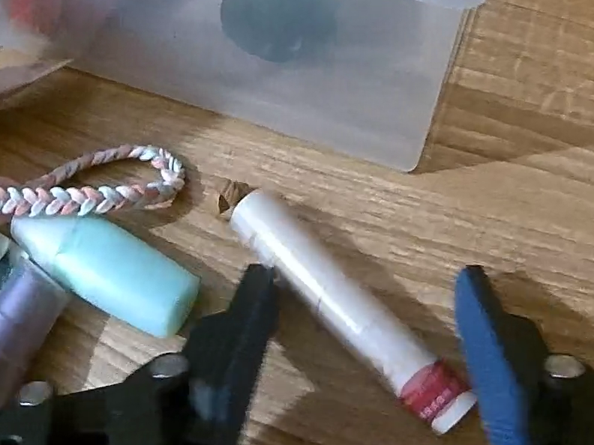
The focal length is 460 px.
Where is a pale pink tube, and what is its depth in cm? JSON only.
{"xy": [263, 222], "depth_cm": 12.6}
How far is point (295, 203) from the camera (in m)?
0.145
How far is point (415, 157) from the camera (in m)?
0.144
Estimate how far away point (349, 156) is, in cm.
15.7
